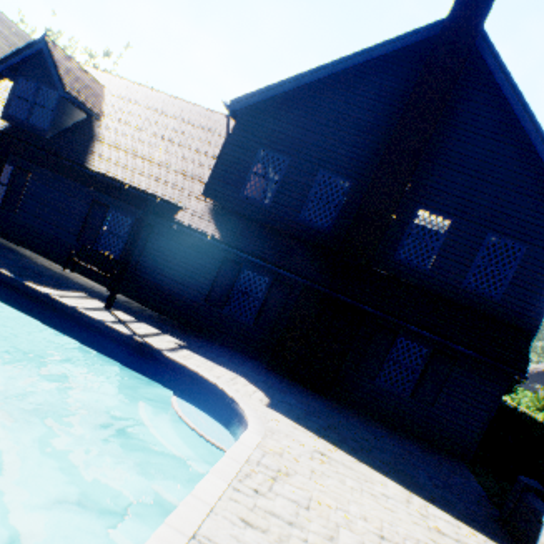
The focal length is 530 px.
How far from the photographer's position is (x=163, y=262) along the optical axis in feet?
56.3

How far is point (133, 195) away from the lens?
14681mm

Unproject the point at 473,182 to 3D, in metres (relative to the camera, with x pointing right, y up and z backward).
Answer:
(5.48, 2.43, -16.02)

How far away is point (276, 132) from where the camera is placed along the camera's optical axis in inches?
666

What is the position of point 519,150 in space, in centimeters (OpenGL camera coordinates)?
(662, 323, -1592)

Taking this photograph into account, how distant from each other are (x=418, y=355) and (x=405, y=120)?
6.66 metres

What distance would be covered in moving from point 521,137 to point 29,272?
46.2 feet

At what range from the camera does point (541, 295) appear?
51.0 feet

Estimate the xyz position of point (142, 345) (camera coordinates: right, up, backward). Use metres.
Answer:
(-3.00, -1.69, -11.83)

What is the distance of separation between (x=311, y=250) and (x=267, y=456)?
28.9ft

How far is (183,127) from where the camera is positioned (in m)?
21.0

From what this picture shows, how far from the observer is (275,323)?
1647 centimetres

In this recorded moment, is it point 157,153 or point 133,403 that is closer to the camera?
point 133,403

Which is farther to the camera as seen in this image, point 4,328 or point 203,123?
point 203,123

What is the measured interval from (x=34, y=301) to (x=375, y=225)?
948cm

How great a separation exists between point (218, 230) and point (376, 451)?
7.70 meters

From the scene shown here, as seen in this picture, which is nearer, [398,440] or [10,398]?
[10,398]

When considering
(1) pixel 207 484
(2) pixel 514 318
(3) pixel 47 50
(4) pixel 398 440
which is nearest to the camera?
(1) pixel 207 484

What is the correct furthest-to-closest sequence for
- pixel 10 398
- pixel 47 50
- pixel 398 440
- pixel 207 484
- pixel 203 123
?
pixel 203 123, pixel 47 50, pixel 398 440, pixel 10 398, pixel 207 484

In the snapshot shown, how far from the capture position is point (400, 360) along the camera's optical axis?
636 inches

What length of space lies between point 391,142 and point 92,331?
974 centimetres

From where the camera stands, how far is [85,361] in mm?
12050

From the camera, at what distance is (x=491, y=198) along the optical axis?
1592 cm
